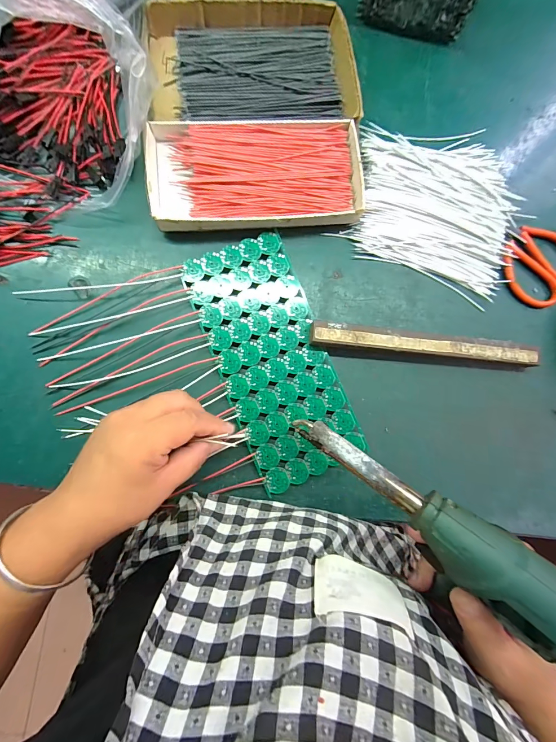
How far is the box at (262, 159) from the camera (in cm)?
28.9
